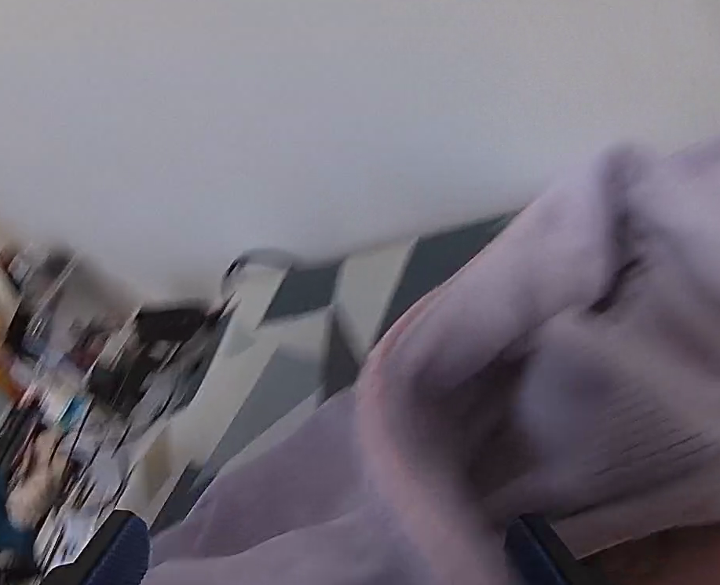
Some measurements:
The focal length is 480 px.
camera-to-spot at pixel (217, 378) distance (inches): 19
the spot at pixel (12, 256) camera distance (inches): 30
less depth (the spot at pixel (316, 158) vs the spot at pixel (140, 294)): spot at pixel (316, 158)
the spot at pixel (645, 129) z distance from camera (inches): 10
viewer distance to the spot at pixel (639, 116) (inches): 10
lens-to-spot at pixel (149, 210) distance (inches): 22
straight-line distance the spot at pixel (12, 256) to the spot at pixel (217, 378) (inches): 24
